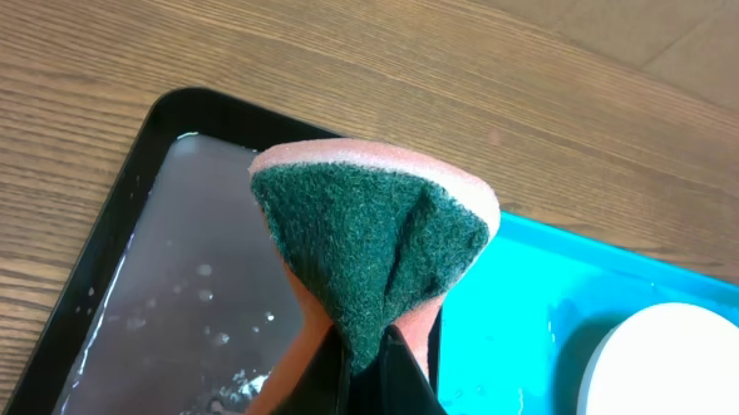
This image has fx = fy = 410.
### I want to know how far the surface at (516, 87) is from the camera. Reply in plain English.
The depth of the surface at (516, 87) is 41.9 centimetres.

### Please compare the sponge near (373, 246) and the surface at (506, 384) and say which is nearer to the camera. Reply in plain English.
Comparing how far the sponge near (373, 246) and the surface at (506, 384) are from the camera, the nearer is the sponge near (373, 246).

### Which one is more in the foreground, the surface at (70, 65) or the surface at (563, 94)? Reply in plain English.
From the camera's viewpoint, the closer of the surface at (70, 65) and the surface at (563, 94) is the surface at (70, 65).

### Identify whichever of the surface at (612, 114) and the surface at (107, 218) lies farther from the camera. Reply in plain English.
Comparing the surface at (612, 114) with the surface at (107, 218), the object at greater depth is the surface at (612, 114).

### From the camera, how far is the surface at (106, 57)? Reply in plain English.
Measured from the camera, the surface at (106, 57) is 26.8 centimetres away.

